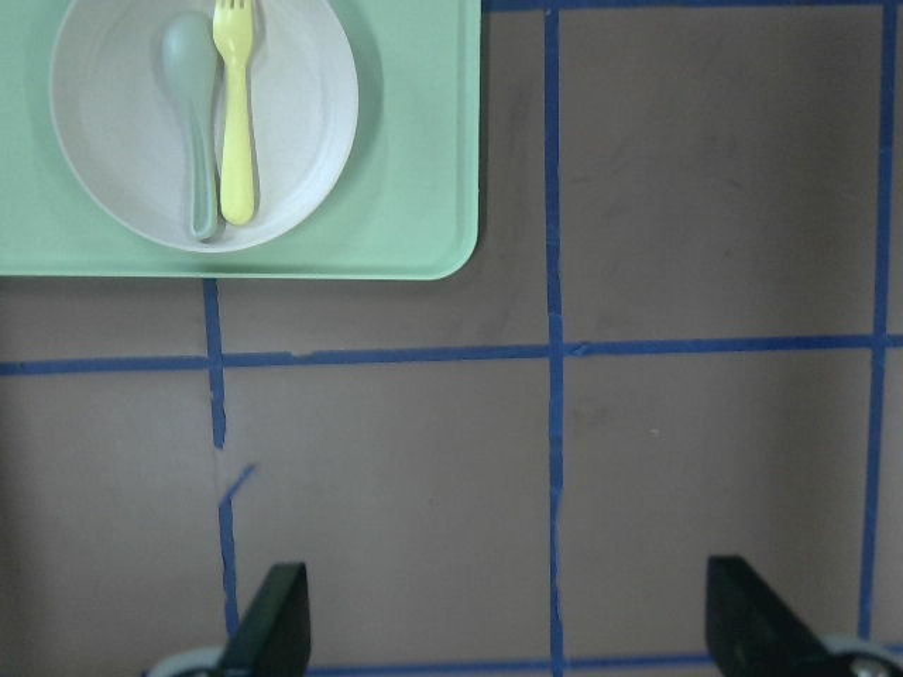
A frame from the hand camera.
If the camera image were mistakenly flipped horizontally, would the fork at (240, 172) appear to the left or right of the gripper?
right
Does the part of the plate at (117, 127) fall inside the left half of the frame?
yes
